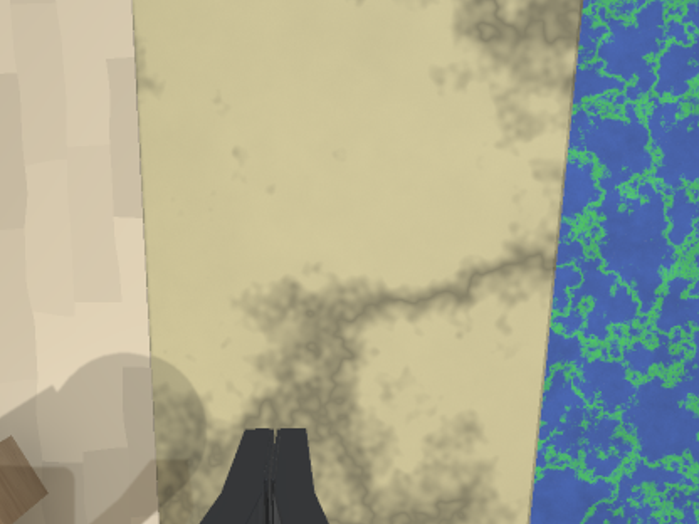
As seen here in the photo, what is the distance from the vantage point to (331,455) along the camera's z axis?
27.1 cm

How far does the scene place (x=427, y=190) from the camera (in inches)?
10.31

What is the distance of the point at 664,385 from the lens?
106.3 cm

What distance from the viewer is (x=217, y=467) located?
10.76 inches

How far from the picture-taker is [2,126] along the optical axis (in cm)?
26.4

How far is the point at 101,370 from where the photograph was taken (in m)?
0.27

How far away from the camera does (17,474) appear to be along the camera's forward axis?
0.864 ft

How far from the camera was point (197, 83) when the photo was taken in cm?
26.1

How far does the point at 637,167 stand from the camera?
1039 millimetres

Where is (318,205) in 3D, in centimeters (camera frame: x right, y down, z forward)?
(-1.5, -2.7, 26.4)
